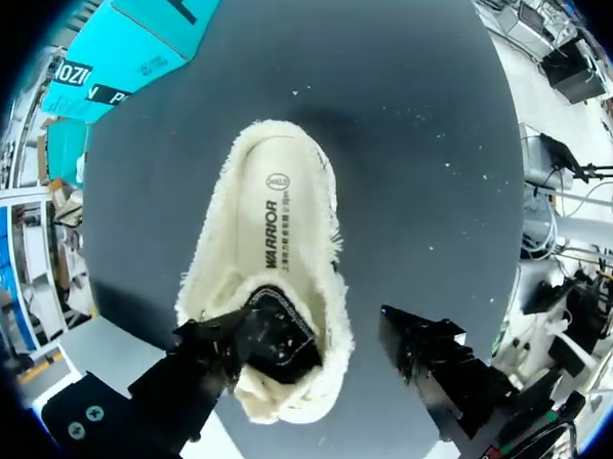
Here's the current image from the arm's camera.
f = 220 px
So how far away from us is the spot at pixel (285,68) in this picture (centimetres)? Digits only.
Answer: 16.1
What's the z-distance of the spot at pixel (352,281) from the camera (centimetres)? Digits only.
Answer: 17.4
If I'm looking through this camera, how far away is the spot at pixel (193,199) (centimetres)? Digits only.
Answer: 19.0
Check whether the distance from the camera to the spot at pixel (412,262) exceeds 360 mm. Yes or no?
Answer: no
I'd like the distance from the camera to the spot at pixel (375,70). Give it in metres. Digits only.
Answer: 0.149
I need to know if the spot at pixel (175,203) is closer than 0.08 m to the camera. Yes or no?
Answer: no
